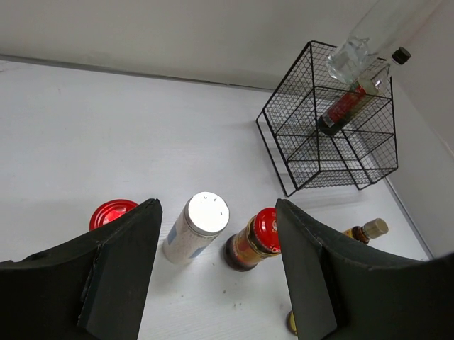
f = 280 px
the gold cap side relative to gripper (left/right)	right
